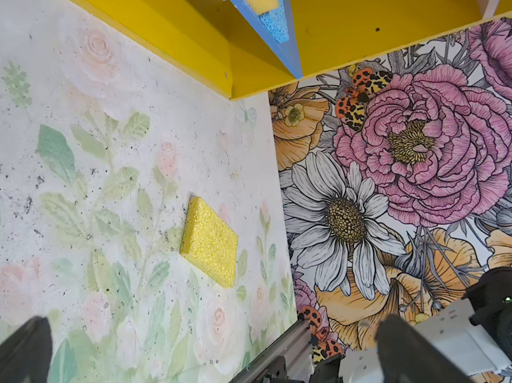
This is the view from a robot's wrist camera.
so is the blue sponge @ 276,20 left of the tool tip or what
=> nope
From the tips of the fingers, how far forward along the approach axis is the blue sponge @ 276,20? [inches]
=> 15.2 in
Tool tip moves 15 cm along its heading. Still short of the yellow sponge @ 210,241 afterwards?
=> yep
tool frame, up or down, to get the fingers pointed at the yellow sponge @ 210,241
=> down
